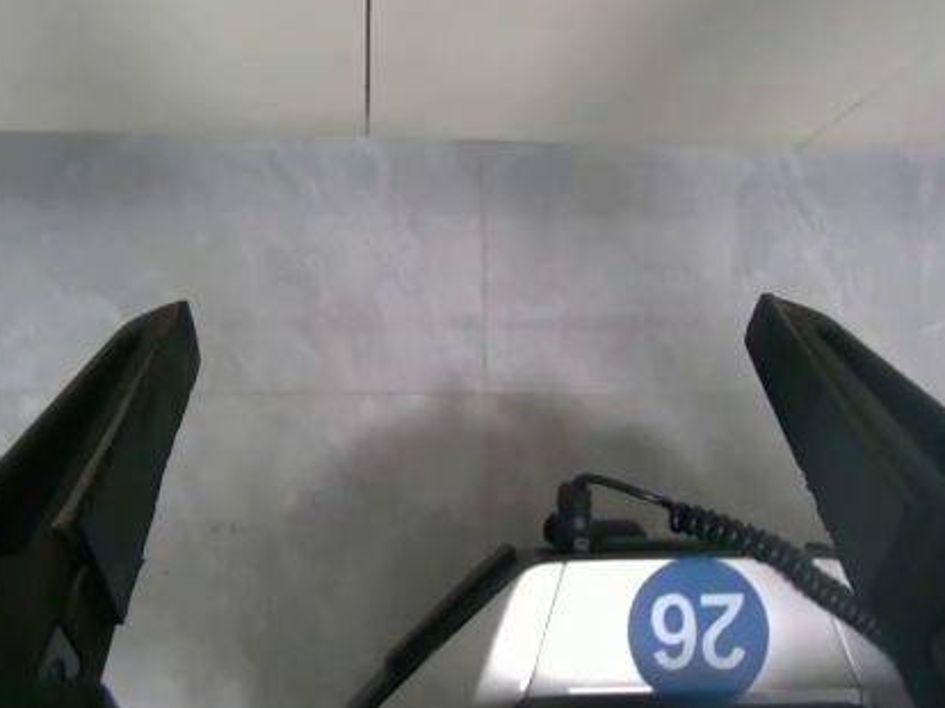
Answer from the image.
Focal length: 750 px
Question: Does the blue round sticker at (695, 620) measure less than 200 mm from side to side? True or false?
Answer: True.

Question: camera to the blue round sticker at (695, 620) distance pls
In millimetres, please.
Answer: 500 mm.

